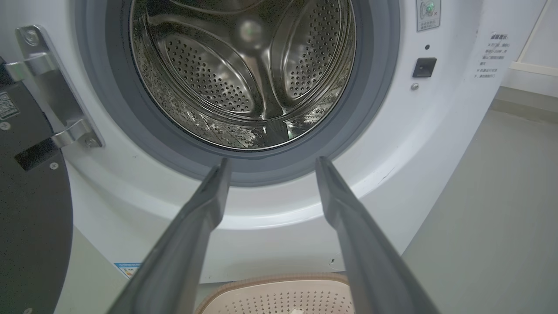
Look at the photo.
Of the two, the spot at column 444, row 254 and the spot at column 90, row 131, which one is farther back?

spot at column 444, row 254

What distance is the spot at column 405, row 107 from the camera at? Report lengths in m.

0.275

What's the depth of the spot at column 226, row 45 in this frame? Report lengths in m.

0.641

